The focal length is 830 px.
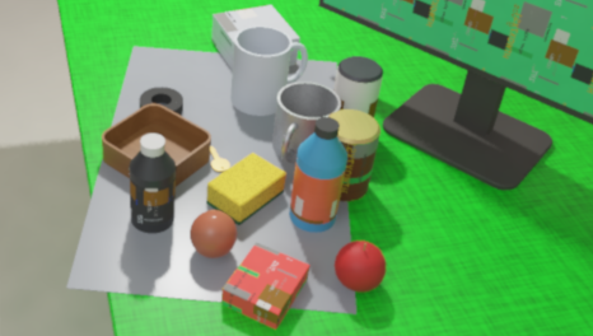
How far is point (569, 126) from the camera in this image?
4.469ft

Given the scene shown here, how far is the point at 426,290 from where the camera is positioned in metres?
1.06

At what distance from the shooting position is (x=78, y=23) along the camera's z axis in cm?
144.7

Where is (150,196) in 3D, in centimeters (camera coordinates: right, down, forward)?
(-18.3, 3.6, 103.5)

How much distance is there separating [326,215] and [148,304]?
0.858ft

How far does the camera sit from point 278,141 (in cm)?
121.4

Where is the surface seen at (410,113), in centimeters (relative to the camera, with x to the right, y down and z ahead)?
(17.7, -8.5, 132.6)

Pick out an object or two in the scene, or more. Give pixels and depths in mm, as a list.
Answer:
- bottle [152, 186]: 1024 mm
- mug [262, 70]: 1240 mm
- box [265, 285]: 997 mm
- ball [213, 234]: 1018 mm

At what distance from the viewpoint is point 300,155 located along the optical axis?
1.05 m

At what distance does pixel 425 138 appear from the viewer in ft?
4.21

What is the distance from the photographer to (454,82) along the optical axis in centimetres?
142.6

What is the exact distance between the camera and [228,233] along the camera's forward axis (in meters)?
1.03
